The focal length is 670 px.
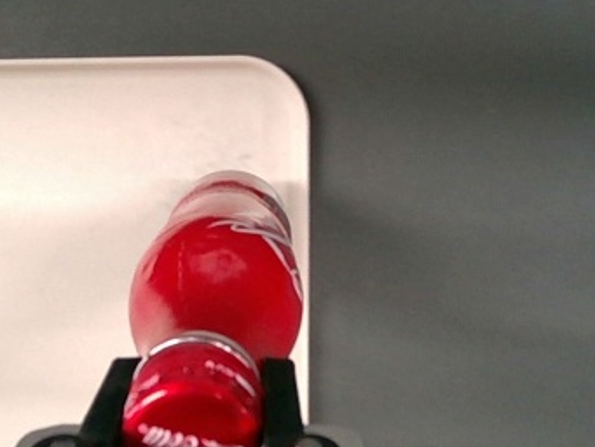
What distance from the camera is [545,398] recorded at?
0.360m

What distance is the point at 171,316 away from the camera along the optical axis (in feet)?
0.555

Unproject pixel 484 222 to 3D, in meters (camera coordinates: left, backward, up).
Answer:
(-0.092, -0.345, 0.001)

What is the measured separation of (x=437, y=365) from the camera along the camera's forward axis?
355 millimetres

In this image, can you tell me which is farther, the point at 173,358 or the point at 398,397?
the point at 398,397

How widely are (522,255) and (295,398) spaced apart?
242 mm

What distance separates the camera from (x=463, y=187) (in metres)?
0.342

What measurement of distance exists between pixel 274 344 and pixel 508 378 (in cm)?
21.7

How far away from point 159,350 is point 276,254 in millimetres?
63

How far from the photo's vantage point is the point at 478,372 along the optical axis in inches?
14.04

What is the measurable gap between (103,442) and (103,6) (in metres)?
0.260

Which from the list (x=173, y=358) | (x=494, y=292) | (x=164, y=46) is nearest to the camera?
(x=173, y=358)

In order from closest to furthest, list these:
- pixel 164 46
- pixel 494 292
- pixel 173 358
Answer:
pixel 173 358 → pixel 164 46 → pixel 494 292

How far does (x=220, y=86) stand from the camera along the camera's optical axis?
0.329 metres

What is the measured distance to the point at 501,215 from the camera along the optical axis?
345mm

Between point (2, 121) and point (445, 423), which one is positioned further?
point (445, 423)

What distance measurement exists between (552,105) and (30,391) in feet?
0.992

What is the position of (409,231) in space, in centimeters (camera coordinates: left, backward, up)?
(-5.5, -34.4, -0.3)

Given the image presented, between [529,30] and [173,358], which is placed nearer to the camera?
[173,358]

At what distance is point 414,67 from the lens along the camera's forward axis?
0.332 meters

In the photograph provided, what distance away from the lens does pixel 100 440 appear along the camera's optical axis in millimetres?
118

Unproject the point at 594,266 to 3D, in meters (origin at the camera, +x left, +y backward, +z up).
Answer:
(-0.146, -0.350, -0.020)

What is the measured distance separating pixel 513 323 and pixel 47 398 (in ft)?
0.795
